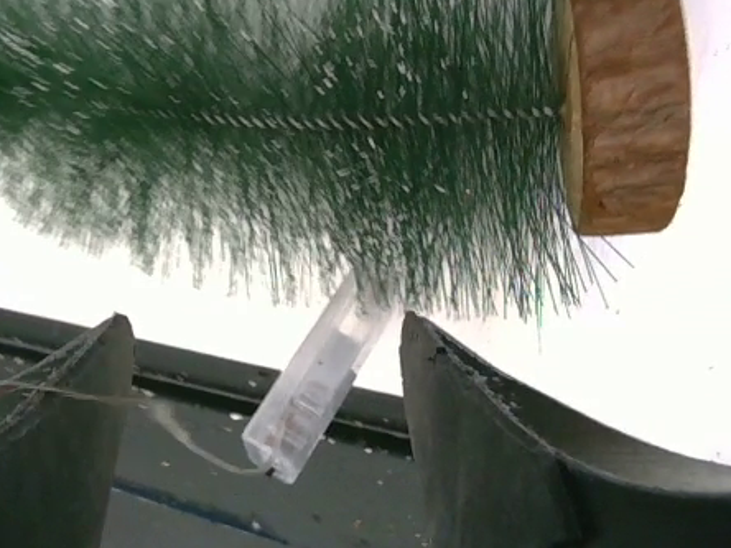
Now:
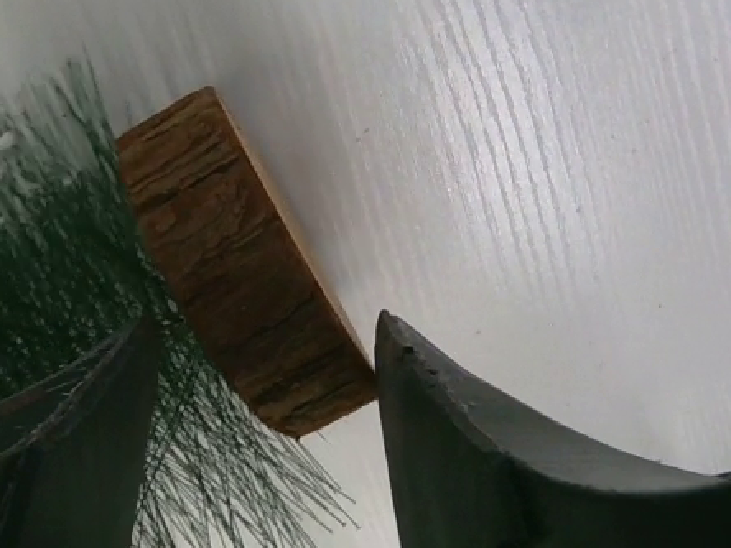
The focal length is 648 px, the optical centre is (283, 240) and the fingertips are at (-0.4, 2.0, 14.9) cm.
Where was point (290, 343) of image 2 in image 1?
[649, 128]
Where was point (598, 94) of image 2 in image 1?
out of view
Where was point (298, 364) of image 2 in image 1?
[645, 148]
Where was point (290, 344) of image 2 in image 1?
[649, 129]
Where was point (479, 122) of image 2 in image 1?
out of view
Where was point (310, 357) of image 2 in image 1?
[658, 146]
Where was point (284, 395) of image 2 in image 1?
[618, 170]
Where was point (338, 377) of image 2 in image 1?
[663, 176]
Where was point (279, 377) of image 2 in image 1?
[623, 153]
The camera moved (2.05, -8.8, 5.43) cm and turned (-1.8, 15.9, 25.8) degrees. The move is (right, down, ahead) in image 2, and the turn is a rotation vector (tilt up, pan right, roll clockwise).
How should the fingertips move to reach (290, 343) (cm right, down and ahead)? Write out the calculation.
Same point in image 1: (649, 128)
Lens distortion: small
Without the rotation = (649, 128) rotated by (1.8, -15.9, -25.8) degrees = (368, 21)
Shift in y = 21 - 343 = -322 px
Pixels from centre = 21 - 240 = -219 px
Depth = (focal length * move down - pixels from centre * move ahead) / shift = (648 * (-8.8) - (-219) * 5.43) / (-322) = (-5702.4 - (-1189.17)) / (-322) = -4513.23 / (-322) = 14.0 cm
Right of the camera = (x - centre x) * depth / focal length = (290 - 283) * 14.0 / 648 = 0.2 cm
Down from the camera = (y - centre y) * depth / focal length = (343 - 240) * 14.0 / 648 = 2.2 cm
Offset = (right, down, depth) - fingertips = (0.2, 2.2, 14.0) - (-0.4, 2.0, 14.9) = (0.6, 0.2, -0.9) cm
Would closing now pinch that exact spot? yes
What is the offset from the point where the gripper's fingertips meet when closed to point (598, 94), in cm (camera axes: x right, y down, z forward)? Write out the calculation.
Same point in image 1: out of view, so can't triangulate
Estimated depth ~ 18.2 cm
Right of the camera ~ 9.0 cm
Down from the camera ~ -4.2 cm
Offset = (right, down, depth) - fingertips = (9.0, -4.2, 18.2) - (-0.4, 2.0, 14.9) = (9.4, -6.2, 3.3) cm
Would closing now pinch that exact spot? no
